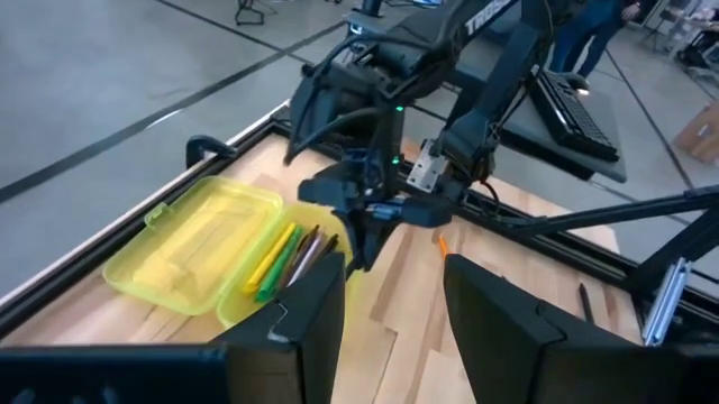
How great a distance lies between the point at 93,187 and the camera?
5.111 feet

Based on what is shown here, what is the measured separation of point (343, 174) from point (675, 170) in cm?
408.1

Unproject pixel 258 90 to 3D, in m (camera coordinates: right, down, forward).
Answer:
(-0.709, -0.787, 2.481)

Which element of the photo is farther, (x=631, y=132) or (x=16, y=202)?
(x=631, y=132)

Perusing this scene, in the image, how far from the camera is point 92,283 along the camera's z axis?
0.41 metres

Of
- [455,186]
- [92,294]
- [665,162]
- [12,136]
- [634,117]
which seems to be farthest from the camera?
[634,117]

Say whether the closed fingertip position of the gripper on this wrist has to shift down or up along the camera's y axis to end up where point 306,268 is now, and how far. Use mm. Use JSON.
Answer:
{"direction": "down", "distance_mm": 66}

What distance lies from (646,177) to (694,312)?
305.0cm

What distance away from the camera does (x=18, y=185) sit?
1.48 m

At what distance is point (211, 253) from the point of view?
484 mm

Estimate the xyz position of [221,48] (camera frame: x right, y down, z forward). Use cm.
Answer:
(-108.1, -120.4, 277.6)

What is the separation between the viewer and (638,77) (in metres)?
4.87

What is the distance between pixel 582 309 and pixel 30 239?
1740mm

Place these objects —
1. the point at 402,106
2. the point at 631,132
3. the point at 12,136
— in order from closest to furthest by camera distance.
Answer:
the point at 402,106
the point at 12,136
the point at 631,132

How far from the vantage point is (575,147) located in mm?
849

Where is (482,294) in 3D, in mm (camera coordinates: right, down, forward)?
(26, 19, 78)

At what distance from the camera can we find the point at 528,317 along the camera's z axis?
0.07 metres

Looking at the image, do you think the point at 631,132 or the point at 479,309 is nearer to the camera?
the point at 479,309

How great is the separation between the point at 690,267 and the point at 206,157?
79.4cm

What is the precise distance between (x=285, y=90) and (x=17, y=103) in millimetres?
1446

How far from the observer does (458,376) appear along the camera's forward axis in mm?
445

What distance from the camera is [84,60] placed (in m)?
2.22

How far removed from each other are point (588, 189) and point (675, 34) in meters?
4.25

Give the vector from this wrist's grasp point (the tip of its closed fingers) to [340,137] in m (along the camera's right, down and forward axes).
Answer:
(-0.033, -0.090, 0.268)

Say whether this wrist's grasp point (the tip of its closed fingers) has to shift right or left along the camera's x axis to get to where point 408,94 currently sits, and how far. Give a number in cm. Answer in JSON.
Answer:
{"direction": "right", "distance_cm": 3.6}

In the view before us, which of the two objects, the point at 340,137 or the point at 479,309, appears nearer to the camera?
the point at 479,309

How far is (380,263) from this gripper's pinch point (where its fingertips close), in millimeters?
439
